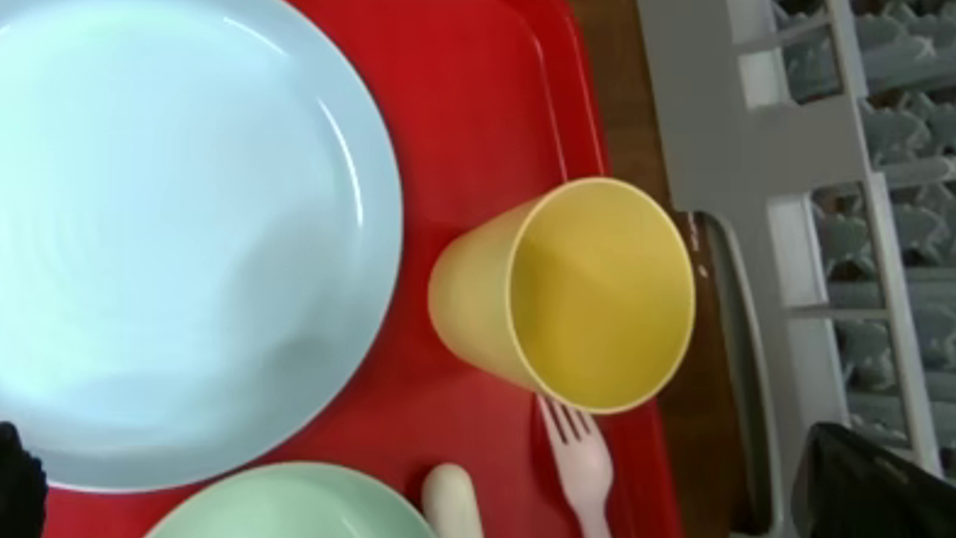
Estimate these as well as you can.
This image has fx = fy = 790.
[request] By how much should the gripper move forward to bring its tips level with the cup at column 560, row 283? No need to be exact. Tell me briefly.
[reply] I'd say 196 millimeters.
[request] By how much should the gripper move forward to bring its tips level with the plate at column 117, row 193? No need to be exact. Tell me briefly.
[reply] I'd say 182 millimeters.
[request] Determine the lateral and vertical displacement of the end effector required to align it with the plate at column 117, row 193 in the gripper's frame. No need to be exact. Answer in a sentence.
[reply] Move the gripper 108 millimeters to the left and 55 millimeters down.
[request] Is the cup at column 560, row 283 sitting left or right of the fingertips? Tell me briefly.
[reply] It's right for the cup at column 560, row 283.
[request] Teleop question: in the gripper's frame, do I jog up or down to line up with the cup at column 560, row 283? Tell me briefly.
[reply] Shift down.
